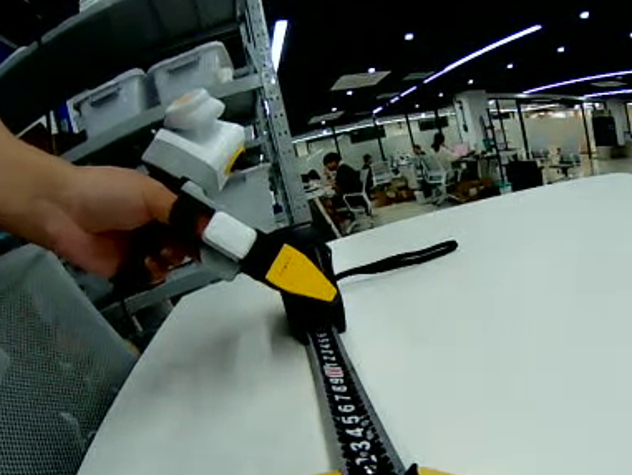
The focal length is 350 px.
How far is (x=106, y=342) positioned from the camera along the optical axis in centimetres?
33.7

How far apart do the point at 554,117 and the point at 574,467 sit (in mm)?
6726

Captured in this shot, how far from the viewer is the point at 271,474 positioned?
13.3 centimetres

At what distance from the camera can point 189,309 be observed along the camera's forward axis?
1.604 feet

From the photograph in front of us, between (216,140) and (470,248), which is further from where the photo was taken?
(470,248)

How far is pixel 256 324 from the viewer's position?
1.106ft

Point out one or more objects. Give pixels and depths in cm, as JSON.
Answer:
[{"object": "blade", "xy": [352, 427], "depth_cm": 13.1}]

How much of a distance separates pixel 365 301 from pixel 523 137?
5.98 meters

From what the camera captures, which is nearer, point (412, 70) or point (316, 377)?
point (316, 377)

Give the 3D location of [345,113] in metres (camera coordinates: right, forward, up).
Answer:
(0.449, 5.992, 2.211)

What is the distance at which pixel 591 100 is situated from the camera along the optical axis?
4731 mm

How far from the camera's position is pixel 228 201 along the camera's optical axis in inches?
48.76

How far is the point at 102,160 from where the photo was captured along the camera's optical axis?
1.09 m

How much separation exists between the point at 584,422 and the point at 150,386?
0.32 metres

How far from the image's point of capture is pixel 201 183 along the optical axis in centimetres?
26.3

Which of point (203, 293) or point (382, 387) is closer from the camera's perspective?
point (382, 387)

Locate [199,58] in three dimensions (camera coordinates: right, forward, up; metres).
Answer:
(-0.447, 1.136, 0.668)

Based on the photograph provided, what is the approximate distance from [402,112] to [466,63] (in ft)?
4.74
